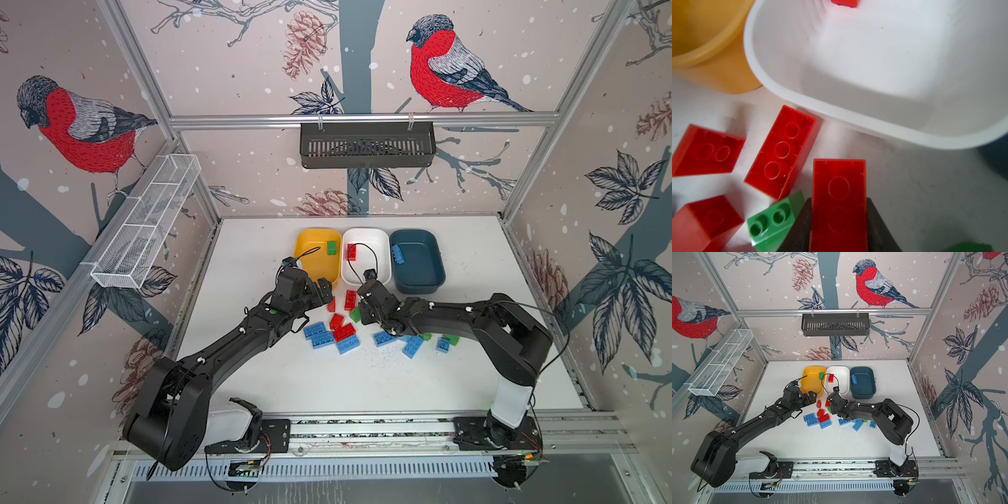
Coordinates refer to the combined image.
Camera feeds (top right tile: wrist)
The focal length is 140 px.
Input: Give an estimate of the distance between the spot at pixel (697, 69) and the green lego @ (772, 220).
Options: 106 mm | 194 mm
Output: 106 mm
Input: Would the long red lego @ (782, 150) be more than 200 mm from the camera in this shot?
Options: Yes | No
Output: No
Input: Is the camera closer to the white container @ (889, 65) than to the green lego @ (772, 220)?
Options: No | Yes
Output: No
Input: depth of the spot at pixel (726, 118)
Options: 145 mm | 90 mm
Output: 145 mm
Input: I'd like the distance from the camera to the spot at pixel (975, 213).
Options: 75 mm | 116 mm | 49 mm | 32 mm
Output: 116 mm
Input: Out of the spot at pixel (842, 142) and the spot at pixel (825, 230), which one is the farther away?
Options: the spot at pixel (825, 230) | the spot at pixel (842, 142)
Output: the spot at pixel (842, 142)
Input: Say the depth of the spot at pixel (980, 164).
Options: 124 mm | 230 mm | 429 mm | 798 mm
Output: 124 mm
